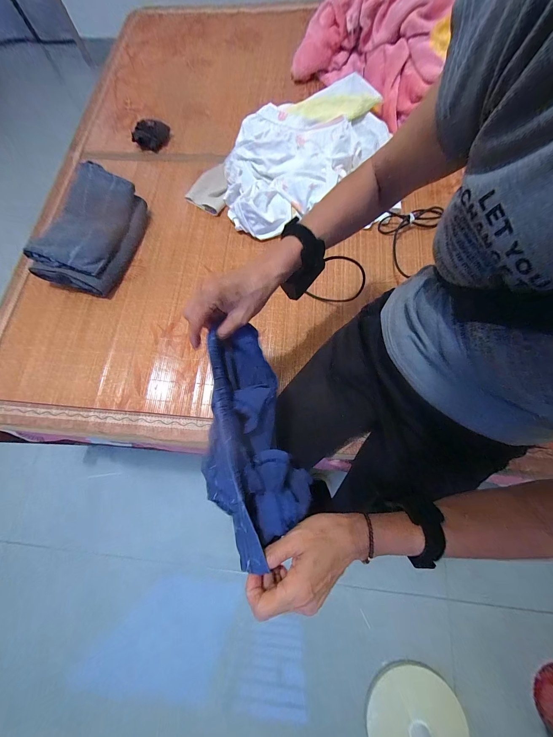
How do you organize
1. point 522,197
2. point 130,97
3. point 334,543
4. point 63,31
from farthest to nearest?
point 63,31 > point 130,97 > point 334,543 > point 522,197

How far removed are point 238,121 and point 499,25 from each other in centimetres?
94.4

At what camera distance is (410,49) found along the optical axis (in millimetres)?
669

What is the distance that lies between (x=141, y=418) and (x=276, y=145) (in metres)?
0.675

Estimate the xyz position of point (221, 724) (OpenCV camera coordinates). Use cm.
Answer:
(-23.9, 153.5, 114.6)

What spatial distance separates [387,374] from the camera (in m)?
0.427

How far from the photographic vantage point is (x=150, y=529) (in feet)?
3.539

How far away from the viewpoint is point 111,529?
3.434 feet

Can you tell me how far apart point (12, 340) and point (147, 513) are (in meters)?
0.834

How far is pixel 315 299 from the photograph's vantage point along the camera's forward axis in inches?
22.99

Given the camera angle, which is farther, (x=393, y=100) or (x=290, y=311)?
(x=393, y=100)

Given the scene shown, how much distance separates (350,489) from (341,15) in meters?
1.257

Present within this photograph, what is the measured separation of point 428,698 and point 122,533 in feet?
3.979

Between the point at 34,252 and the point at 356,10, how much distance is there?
1.065 m

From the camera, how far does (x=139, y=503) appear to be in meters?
1.084

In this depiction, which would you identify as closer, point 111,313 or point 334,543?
point 334,543

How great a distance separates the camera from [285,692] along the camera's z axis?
1.231 m

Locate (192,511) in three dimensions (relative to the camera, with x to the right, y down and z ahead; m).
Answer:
(-0.348, 0.596, 1.106)

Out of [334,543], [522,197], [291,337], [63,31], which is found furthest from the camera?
[63,31]

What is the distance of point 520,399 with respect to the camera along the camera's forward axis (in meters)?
0.240

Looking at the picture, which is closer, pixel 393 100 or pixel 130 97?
pixel 393 100

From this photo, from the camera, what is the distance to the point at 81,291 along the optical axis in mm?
599

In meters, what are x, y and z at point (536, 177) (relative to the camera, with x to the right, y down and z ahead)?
(0.155, -0.114, 0.159)
